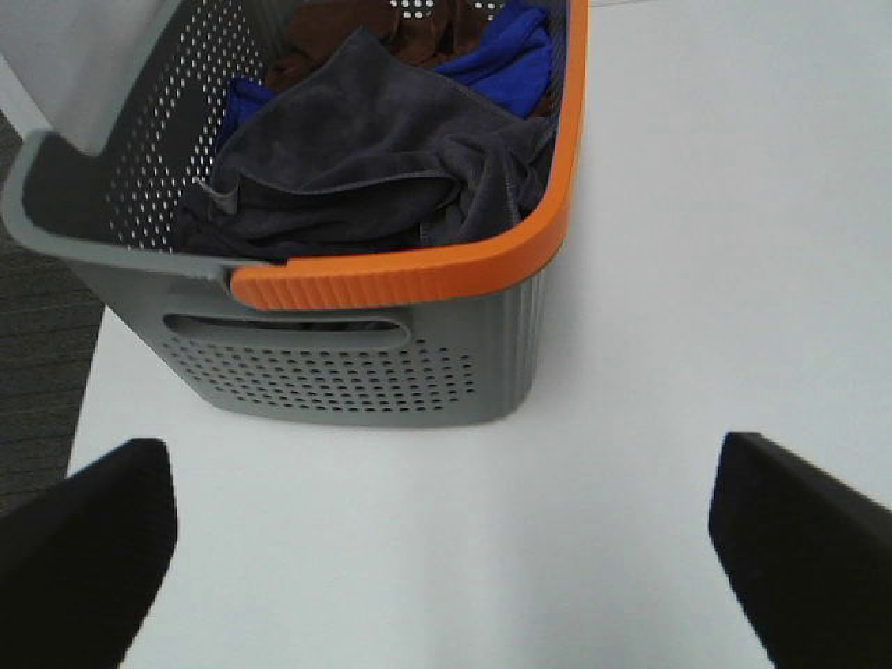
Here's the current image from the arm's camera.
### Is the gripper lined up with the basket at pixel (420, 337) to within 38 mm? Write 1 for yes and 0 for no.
0

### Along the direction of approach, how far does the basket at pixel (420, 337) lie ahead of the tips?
It's 20.6 cm.

